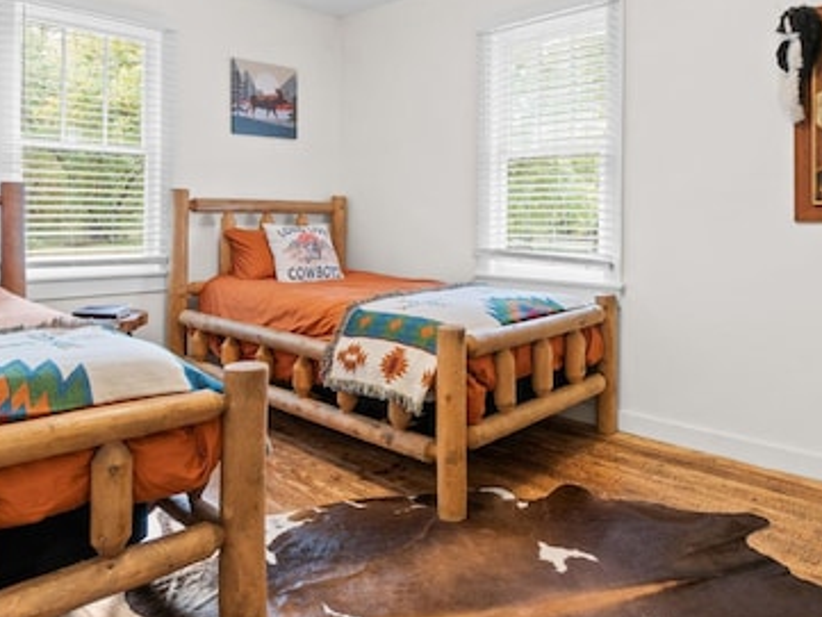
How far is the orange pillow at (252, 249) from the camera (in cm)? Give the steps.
Opposite edges: (249, 227), (249, 279)
Real size ≈ 28.7 cm
Apparent size = 279 - 227 = 52 px
Focal length ≈ 660 px
Distance from the camera = focal length × real size / apparent size = 660 × 28.7 / 52 = 364.3 cm
